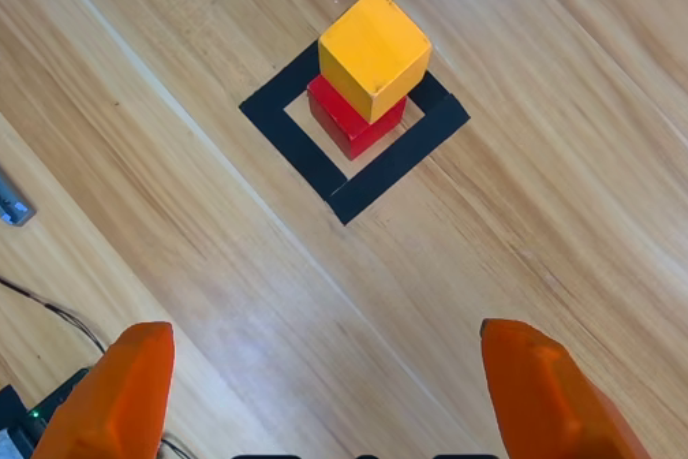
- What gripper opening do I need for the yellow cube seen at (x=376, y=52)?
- 4.7 cm, roughly.
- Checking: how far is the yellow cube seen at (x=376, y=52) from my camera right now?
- Approximately 25.4 cm.
